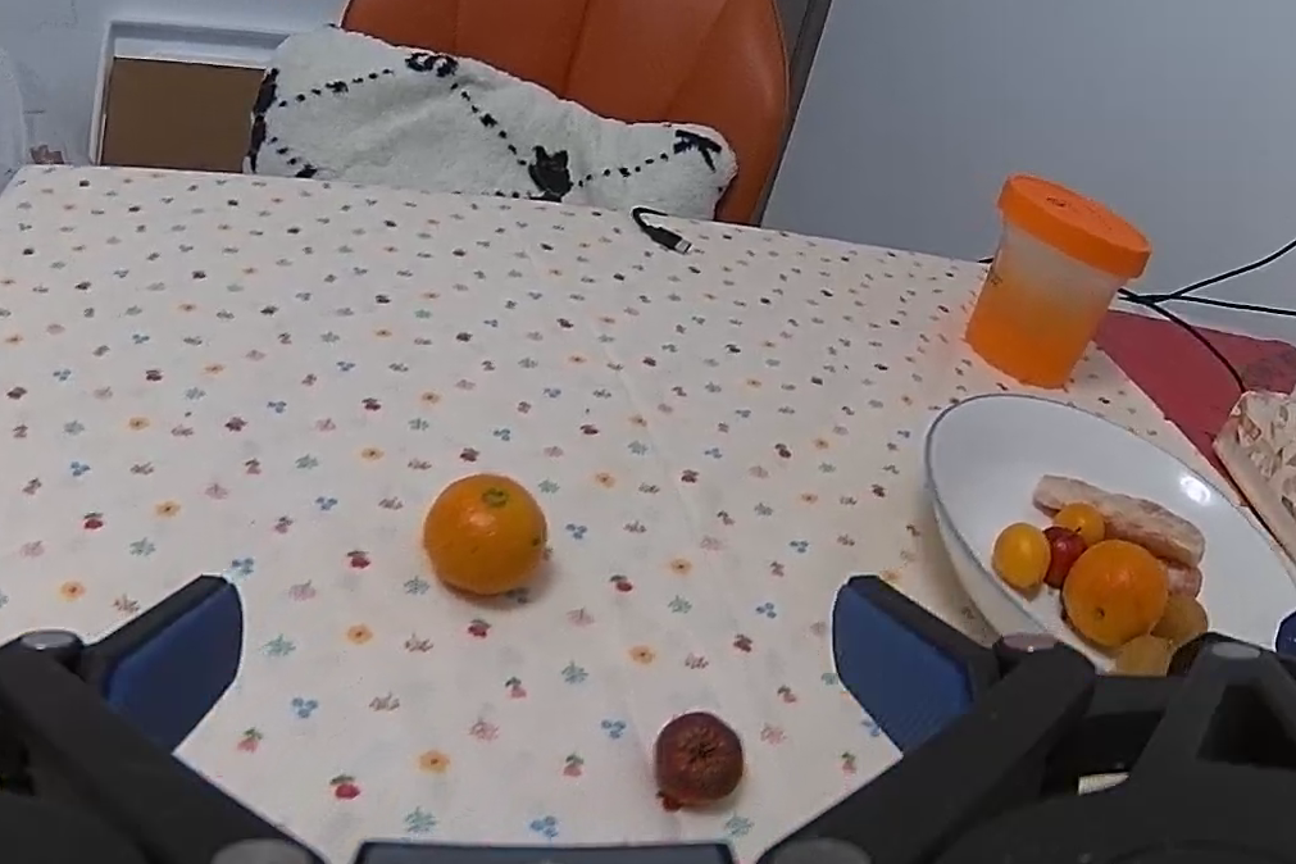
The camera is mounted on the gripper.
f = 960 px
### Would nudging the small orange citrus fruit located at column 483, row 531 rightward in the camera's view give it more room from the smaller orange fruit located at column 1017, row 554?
No.

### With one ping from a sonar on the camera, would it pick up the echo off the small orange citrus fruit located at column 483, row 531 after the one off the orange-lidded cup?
No.

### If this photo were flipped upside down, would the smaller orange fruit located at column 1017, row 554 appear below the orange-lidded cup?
No.

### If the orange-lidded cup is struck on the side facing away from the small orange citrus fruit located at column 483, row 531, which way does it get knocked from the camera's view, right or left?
Left.

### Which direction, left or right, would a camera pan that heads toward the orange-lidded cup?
Right.

